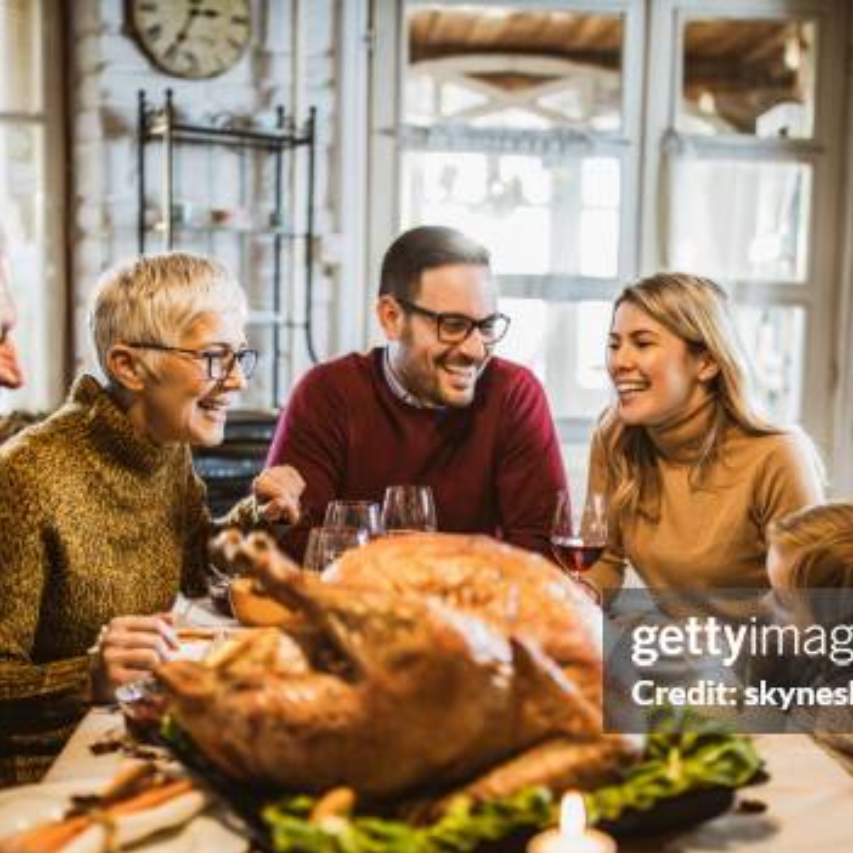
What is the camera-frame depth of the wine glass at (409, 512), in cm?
204.5
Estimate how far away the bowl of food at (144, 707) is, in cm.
147.1
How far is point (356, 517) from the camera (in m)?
1.90
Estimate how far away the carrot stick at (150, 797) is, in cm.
117.8
